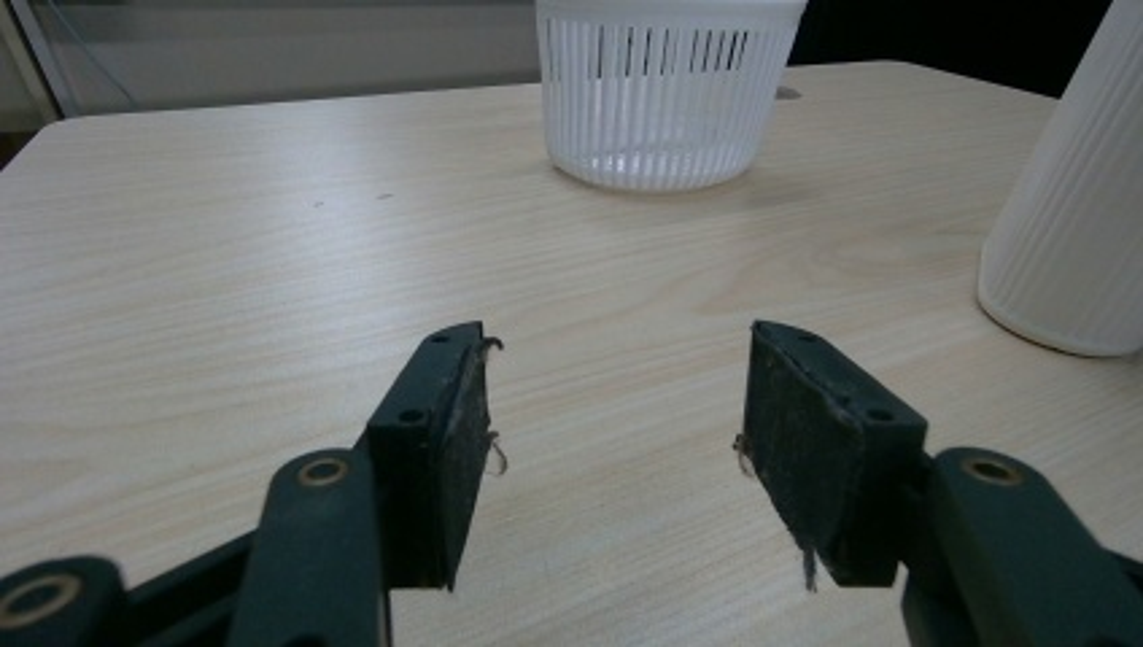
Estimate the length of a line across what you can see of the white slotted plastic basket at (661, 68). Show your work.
Real size ≈ 12.1 cm
Opposite edges: (543, 95), (772, 95)
Size in pixels = 772 − 543 = 229 px
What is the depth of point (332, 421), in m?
0.176
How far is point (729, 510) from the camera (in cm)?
15.6
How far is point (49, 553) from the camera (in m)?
0.138
